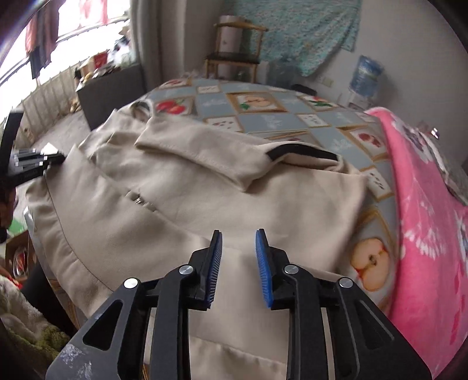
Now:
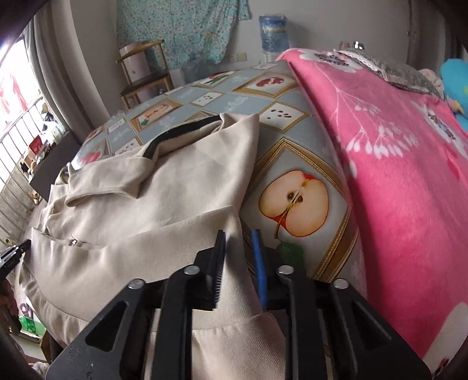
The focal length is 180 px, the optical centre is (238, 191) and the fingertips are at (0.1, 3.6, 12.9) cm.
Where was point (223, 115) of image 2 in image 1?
[342, 159]
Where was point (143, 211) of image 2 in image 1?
[254, 212]
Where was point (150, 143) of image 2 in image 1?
[278, 146]
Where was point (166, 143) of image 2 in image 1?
[292, 156]
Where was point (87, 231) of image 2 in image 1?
[162, 193]
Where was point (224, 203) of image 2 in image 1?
[335, 246]
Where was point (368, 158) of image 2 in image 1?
[415, 250]
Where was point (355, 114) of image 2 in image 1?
[419, 208]
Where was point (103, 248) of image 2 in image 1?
[194, 233]
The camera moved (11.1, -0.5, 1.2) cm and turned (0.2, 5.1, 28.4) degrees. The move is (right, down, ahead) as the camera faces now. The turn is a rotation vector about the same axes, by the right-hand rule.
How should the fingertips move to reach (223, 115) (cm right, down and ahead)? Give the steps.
Match in image 1: (342, 159)
Lens distortion: too large to triangulate
Depth by eye ≈ 23.1 cm
Right of the camera ≈ -2.1 cm
Down from the camera ≈ -10.4 cm
Offset = (right, down, depth) - fingertips = (-2.1, -10.4, 23.1) - (0.1, 3.6, 12.9) = (-2.2, -14.0, 10.2) cm
Would the fingertips close on that exact spot? no
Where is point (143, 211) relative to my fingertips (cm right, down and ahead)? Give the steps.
Match in image 1: (254, 212)
Lens distortion: too large to triangulate
Depth by eye ≈ 17.1 cm
Right of the camera ≈ -10.1 cm
Down from the camera ≈ 2.1 cm
Offset = (right, down, depth) - fingertips = (-10.1, 2.1, 17.1) - (0.1, 3.6, 12.9) = (-10.2, -1.5, 4.2) cm
Would the fingertips close on that exact spot? no
